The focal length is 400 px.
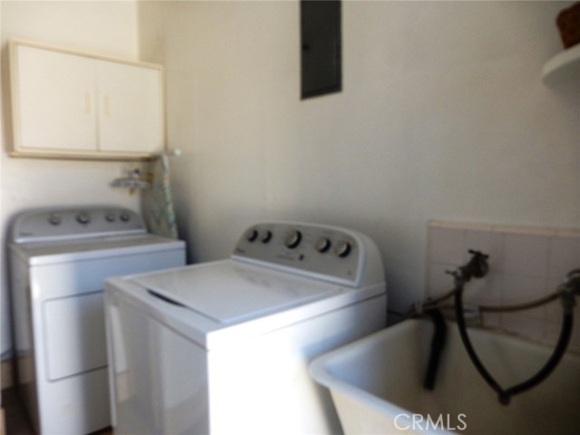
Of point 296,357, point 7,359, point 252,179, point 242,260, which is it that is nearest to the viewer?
point 296,357

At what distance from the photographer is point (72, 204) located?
7.82 ft

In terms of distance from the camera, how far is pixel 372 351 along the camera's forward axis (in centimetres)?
107

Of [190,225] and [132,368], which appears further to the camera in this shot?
[190,225]

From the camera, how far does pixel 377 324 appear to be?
1.26m

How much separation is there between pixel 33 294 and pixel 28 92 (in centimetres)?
100

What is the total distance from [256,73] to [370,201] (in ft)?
2.76

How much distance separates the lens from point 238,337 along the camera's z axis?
0.92 metres

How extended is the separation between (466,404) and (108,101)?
2.22 metres

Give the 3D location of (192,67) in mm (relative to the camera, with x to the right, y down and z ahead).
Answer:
(-536, -825, 2211)

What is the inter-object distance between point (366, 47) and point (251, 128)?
26.5 inches

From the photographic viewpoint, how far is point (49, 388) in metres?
1.77

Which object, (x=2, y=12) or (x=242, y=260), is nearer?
(x=242, y=260)

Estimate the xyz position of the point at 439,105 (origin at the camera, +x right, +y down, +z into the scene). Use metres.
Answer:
(0.46, -0.34, 1.23)

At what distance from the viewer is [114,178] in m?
2.54

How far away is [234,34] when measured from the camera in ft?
6.34

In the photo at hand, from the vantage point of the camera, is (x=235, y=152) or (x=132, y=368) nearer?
(x=132, y=368)

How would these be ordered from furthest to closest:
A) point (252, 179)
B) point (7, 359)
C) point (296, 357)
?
point (7, 359), point (252, 179), point (296, 357)

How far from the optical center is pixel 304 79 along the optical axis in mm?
1626

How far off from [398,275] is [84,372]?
150 cm

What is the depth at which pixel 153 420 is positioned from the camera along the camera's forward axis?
112cm

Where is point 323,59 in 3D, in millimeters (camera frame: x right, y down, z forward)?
(127, -609, 1549)

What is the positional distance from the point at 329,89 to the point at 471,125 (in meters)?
0.58
